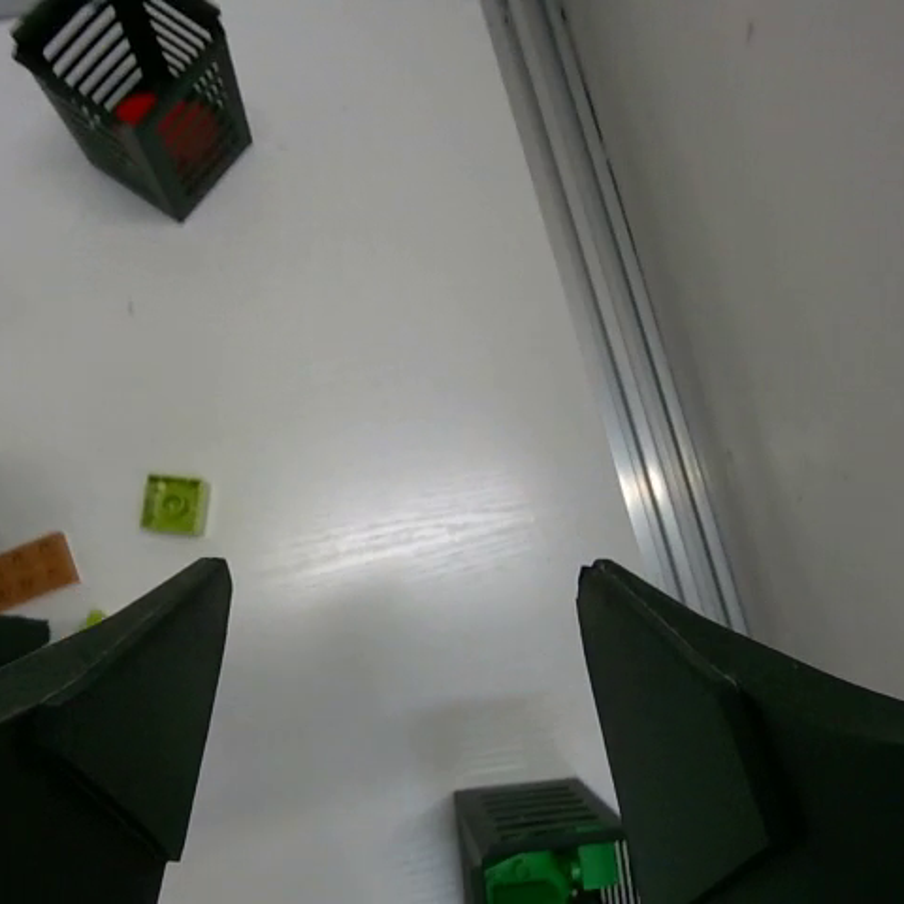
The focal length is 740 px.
[request] As the camera sees it, are both 'the gripper isn't left of the yellow-green chip at pixel 174,500' and 'the yellow-green chip at pixel 174,500 isn't right of the gripper' true?
[reply] Yes
[request] If one arm comes in from the left edge of the photo and another from the right, which arm is farther from the yellow-green chip at pixel 174,500, right or left?
[reply] Right
